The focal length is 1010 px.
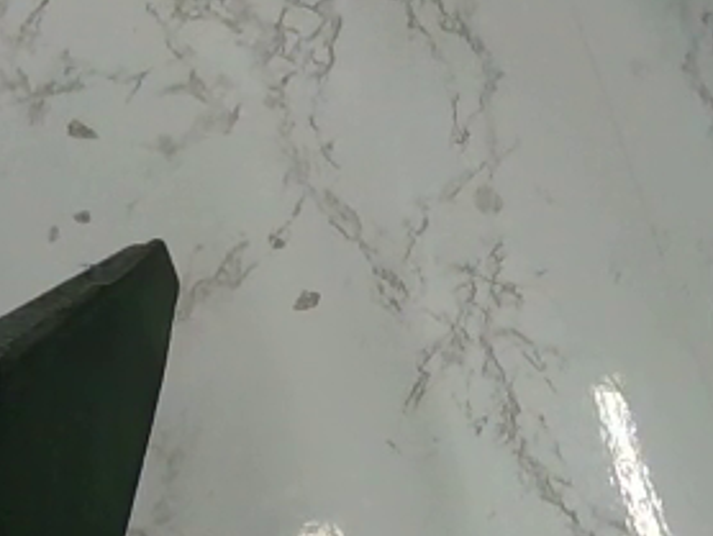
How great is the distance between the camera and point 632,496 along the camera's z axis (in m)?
0.41

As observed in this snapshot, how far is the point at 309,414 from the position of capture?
14.74 inches

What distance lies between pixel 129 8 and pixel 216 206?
0.09 m

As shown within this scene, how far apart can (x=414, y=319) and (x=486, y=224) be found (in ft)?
0.18

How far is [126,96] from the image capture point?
38.7cm

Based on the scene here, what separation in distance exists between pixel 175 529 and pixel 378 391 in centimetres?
8.6

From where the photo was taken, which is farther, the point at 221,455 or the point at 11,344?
the point at 221,455

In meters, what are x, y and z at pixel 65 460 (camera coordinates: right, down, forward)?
(-0.031, 0.020, 0.114)

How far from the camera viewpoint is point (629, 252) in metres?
0.44

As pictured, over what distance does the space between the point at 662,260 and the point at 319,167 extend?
0.533 ft

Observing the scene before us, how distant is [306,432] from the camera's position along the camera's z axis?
0.37 m

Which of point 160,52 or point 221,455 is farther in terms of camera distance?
point 160,52

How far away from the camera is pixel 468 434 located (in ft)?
1.28

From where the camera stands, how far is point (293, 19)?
42.1cm

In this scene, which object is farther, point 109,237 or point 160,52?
point 160,52

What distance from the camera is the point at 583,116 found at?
456 mm

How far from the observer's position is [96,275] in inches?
5.05

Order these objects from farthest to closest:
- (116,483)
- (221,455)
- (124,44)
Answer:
(124,44) > (221,455) > (116,483)

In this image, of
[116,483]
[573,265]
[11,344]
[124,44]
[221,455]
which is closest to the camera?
[11,344]

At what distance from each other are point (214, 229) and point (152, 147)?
3.9 centimetres

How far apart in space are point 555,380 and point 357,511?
3.85 inches

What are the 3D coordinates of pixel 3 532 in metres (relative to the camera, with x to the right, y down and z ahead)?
(-0.033, 0.024, 0.101)

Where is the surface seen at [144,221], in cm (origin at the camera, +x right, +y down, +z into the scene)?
(-7.6, -1.8, 37.5)
